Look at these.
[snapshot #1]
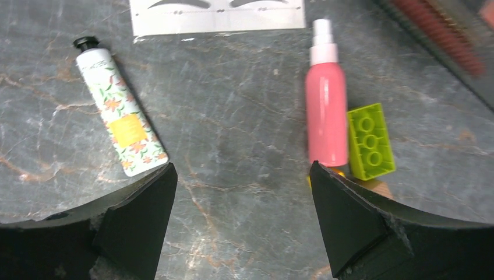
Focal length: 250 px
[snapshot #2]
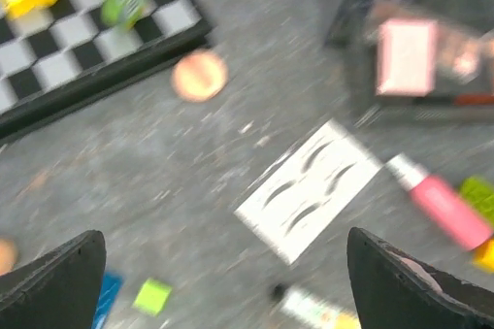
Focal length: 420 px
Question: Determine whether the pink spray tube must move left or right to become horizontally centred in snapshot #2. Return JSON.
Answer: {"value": "left"}

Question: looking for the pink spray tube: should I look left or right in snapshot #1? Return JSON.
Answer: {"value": "right"}

